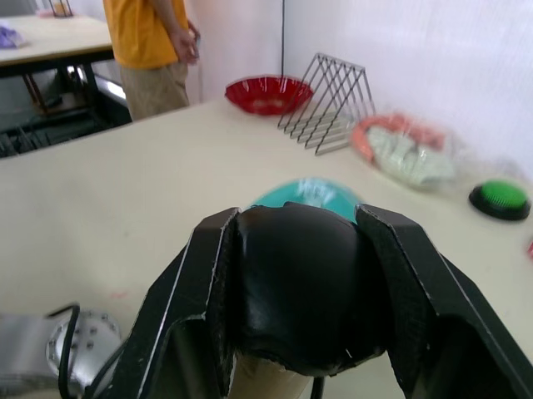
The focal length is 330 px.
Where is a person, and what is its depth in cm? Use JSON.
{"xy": [154, 51], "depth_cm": 108.3}
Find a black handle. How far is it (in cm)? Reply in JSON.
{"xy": [291, 282], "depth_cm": 7.0}
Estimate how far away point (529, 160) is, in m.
0.638
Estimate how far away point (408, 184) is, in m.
0.565
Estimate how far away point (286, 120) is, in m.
0.803
